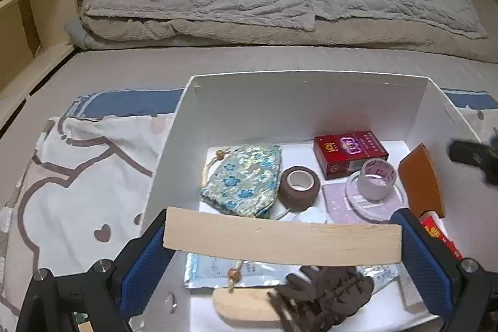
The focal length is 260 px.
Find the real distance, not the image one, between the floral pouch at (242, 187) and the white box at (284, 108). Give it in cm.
10.8 centimeters

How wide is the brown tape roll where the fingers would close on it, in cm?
4.4 centimeters

